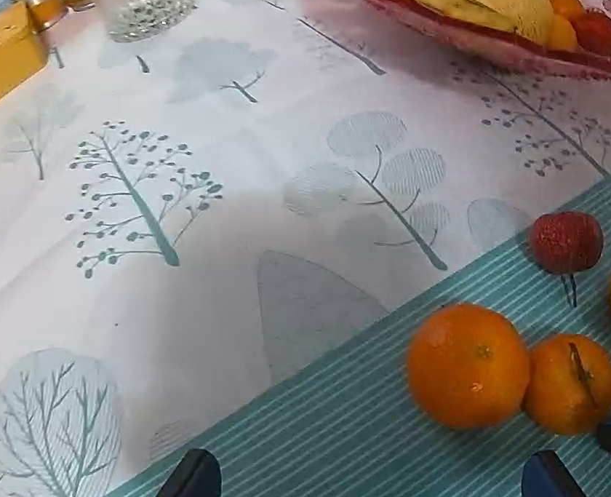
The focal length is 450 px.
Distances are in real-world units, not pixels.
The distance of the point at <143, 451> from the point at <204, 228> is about 10.6 cm.
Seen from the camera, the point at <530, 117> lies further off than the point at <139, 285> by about 4.0 cm.
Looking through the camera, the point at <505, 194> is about 21.2 cm away.
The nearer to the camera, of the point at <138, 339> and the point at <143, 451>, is the point at <143, 451>.
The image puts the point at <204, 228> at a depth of 21.5 cm.
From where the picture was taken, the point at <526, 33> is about 22.2 cm away.
